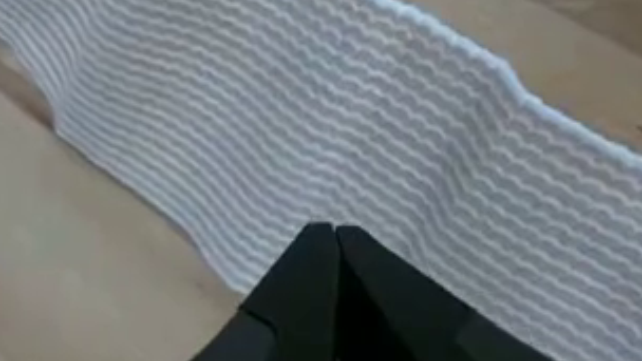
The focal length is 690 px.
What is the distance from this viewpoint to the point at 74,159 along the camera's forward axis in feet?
0.593

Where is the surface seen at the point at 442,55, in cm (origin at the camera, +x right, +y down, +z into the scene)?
(2.2, -2.3, 12.4)

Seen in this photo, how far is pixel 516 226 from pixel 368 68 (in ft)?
0.130

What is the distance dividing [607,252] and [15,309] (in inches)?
6.85

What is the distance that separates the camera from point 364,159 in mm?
138

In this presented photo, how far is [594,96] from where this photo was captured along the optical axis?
0.117 metres

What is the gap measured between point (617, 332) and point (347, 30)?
0.072 metres

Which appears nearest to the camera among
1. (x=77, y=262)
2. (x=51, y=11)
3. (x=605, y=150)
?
(x=605, y=150)

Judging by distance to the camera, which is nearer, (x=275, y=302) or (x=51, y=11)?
(x=275, y=302)

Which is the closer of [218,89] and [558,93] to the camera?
[558,93]

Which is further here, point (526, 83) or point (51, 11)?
point (51, 11)

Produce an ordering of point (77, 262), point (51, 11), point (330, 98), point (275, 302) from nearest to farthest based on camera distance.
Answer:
point (275, 302) < point (330, 98) < point (51, 11) < point (77, 262)

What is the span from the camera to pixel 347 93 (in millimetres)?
135

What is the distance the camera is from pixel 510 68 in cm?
12.2

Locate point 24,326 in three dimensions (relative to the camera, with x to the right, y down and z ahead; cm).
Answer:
(-9.4, 4.6, 21.2)

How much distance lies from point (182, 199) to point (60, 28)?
0.054 meters

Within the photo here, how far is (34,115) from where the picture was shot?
18.4 cm

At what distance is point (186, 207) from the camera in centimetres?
16.3

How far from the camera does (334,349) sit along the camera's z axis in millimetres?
71

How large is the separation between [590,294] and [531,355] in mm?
61

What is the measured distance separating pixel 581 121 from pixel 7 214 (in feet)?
0.534

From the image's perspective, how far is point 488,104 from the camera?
123 mm

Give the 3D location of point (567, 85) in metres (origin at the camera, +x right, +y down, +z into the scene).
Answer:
(0.042, -0.016, 0.119)
